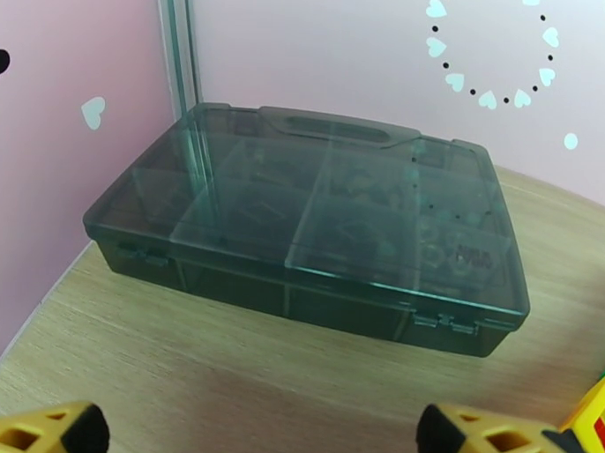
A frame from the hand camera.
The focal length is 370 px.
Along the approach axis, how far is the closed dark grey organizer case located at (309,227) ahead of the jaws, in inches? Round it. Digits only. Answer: 6
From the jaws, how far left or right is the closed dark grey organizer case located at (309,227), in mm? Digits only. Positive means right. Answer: +28
